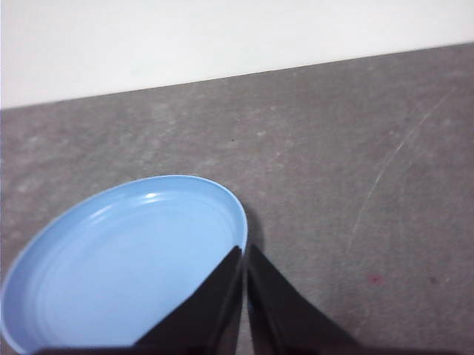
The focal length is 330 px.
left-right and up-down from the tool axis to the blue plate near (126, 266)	left 101 millimeters / down 104 millimeters
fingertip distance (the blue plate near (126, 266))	199 millimeters
